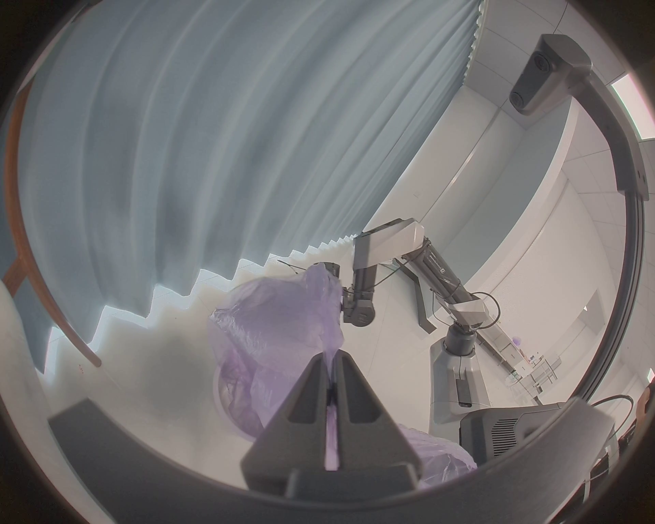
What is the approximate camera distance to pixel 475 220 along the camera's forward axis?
1.64m

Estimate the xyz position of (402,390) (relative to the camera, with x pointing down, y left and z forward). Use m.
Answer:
(0.640, -0.377, 0.722)

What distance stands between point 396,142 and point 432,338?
1592mm

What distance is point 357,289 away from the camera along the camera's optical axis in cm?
33.8

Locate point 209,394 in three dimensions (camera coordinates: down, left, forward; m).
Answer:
(0.365, 0.326, 0.362)

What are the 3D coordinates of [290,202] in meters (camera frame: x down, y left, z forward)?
(-0.250, 0.155, 0.704)

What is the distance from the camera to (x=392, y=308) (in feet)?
4.39

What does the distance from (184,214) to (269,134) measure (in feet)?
1.01

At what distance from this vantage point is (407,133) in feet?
3.62

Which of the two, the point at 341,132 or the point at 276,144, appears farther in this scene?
the point at 341,132

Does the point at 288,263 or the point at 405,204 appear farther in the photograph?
the point at 405,204

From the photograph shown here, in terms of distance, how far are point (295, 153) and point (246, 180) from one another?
0.23m

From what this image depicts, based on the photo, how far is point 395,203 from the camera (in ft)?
6.79

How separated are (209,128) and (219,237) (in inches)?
14.87

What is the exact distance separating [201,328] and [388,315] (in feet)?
3.73

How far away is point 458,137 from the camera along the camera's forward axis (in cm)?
157.4

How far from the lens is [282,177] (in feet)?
2.06

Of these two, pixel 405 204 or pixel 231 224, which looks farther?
pixel 405 204

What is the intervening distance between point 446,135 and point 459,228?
1183mm

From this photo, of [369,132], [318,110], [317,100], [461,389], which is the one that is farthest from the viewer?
[369,132]

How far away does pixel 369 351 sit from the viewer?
83.9 centimetres

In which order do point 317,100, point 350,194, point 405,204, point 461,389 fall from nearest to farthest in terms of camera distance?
1. point 461,389
2. point 317,100
3. point 350,194
4. point 405,204

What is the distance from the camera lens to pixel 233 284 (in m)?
0.72
